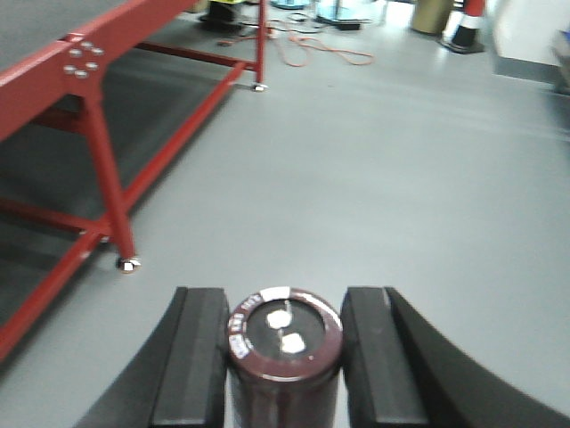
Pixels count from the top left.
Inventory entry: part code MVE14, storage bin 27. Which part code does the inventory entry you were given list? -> The part code listed is MVE14.
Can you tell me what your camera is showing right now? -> I see a smooth grey floor with a red metal frame on the left, some cables in the background, and a round-topped cylindrical object between two dark gripper fingers at the bottom.
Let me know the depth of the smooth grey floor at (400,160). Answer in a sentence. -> I'd say 6.6 ft.
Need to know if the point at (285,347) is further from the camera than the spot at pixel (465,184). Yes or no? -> No.
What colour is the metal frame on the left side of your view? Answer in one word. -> Red
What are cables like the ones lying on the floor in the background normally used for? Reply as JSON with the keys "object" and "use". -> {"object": "cable", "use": "carrying electrical power or signals between devices"}
